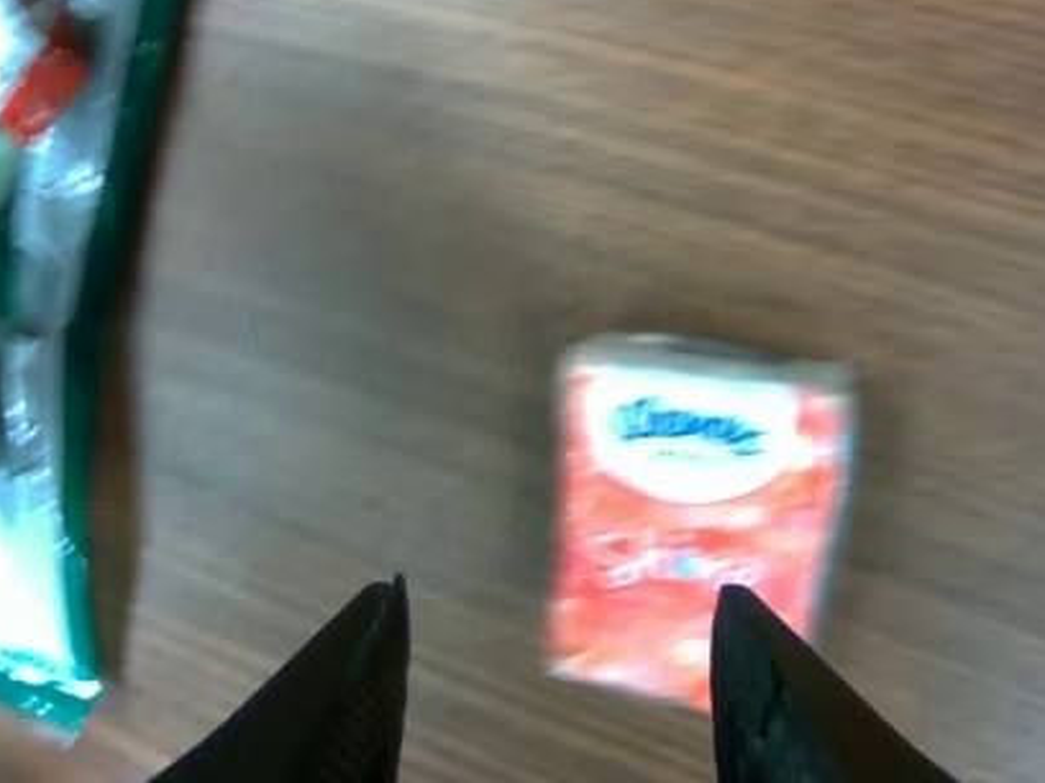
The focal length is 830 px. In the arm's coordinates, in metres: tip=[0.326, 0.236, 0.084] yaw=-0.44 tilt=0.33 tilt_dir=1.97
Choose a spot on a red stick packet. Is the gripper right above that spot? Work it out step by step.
Red stick packet: at (705, 428)
Spot straight below the gripper: (644, 433)
Error right in the picture ~ 0.011 m
Error up in the picture ~ 0.002 m
Picture right, in the arm's axes = (cos(yaw), sin(yaw)) = (cos(-0.44), sin(-0.44)) = (0.905, -0.426)
Picture up, in the arm's axes = (-sin(yaw), cos(yaw)) = (0.426, 0.905)
Move = error right * picture right + error up * picture up = 0.011 * (0.905, -0.426) + 0.002 * (0.426, 0.905) = (0.011, -0.003) m
Target = tip + move = (0.326, 0.236) + (0.011, -0.003) = (0.337, 0.233) m
Distance to move = sqrt(0.011**2 + (-0.003)**2) = 0.011 m
Lined up (within 0.02 m)? 0.011 < 0.02, so yes
